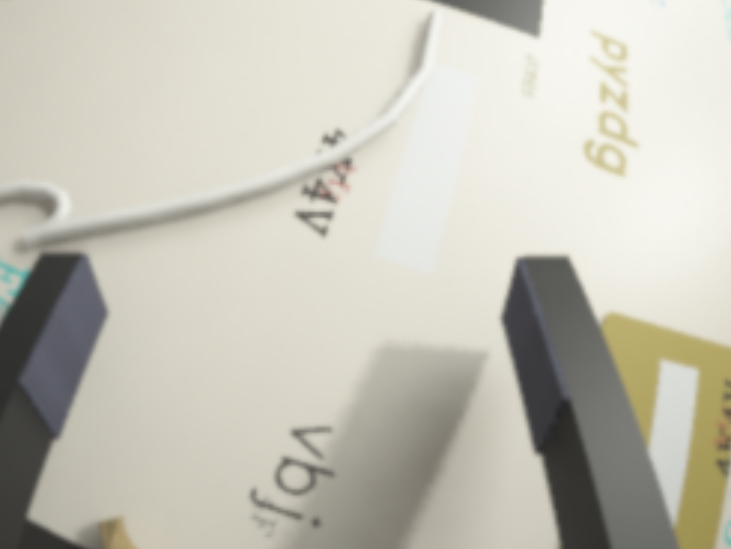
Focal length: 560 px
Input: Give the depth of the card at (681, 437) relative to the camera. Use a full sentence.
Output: The card at (681, 437) sits 13.7 cm from the camera.
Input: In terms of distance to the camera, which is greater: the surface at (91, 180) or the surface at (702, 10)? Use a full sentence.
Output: Comparing how far the surface at (91, 180) and the surface at (702, 10) are from the camera, the farther is the surface at (702, 10).
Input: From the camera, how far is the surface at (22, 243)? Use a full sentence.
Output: The camera sees the surface at (22, 243) at a depth of 13.0 cm.
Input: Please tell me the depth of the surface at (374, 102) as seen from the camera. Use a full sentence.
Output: The surface at (374, 102) lies at roughly 15.7 cm from the camera.
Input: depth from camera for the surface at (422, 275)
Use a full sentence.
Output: The image puts the surface at (422, 275) at a depth of 14.3 cm.
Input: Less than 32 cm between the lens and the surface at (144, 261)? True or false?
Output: True.
